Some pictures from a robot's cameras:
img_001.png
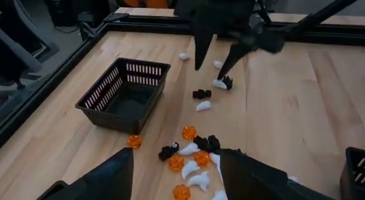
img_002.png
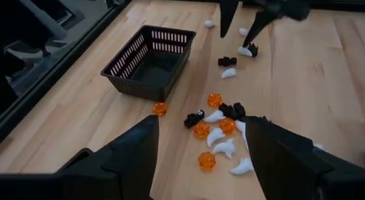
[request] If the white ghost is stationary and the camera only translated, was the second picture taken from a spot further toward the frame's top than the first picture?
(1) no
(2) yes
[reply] (1)
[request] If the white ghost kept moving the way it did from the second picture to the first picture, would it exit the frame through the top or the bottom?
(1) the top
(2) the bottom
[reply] (2)
